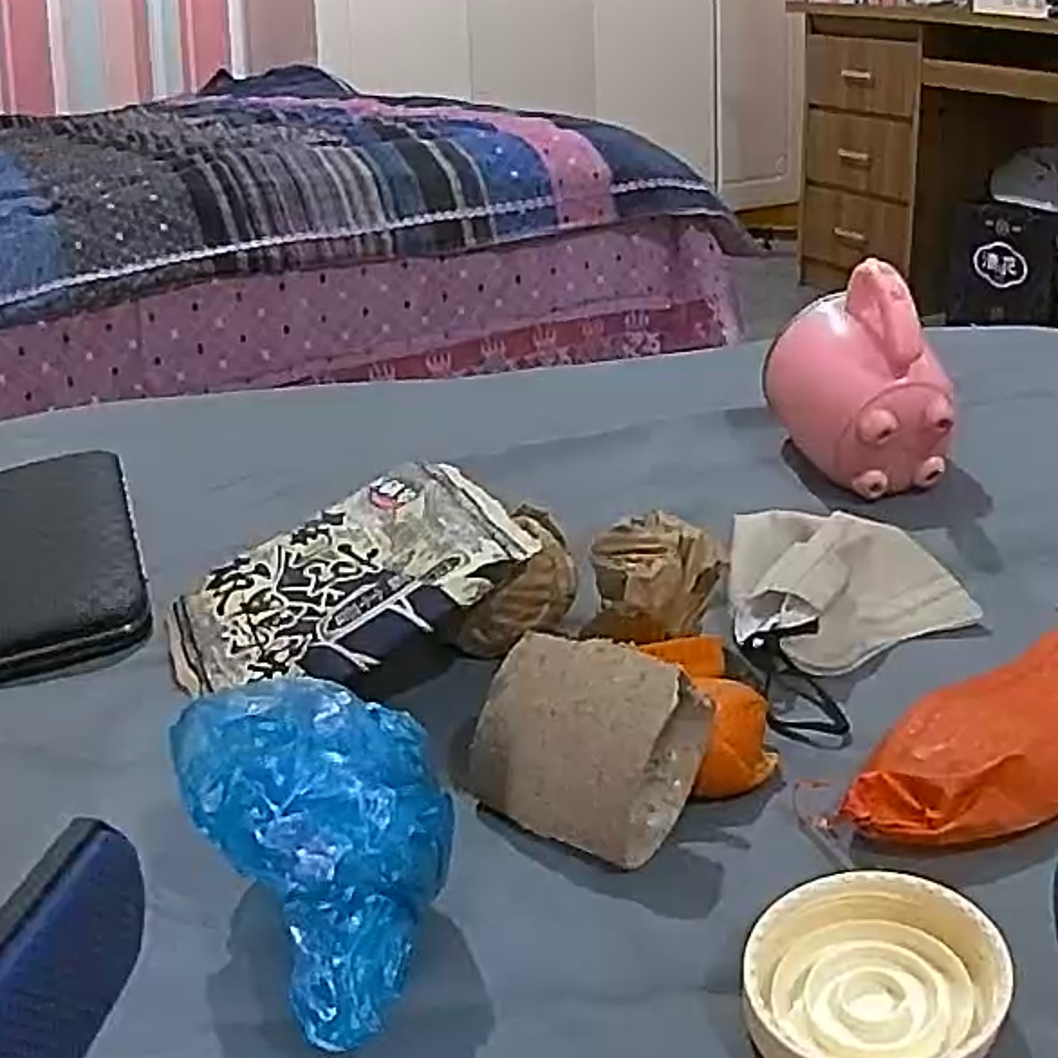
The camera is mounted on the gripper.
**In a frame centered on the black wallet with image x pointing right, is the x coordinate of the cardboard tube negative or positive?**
positive

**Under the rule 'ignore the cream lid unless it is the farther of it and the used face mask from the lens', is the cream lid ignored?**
yes

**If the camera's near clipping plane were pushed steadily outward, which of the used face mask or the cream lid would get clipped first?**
the cream lid

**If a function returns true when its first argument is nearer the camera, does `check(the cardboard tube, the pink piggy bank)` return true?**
yes

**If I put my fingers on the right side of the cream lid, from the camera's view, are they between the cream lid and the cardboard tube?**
no

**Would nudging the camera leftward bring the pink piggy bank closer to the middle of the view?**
no

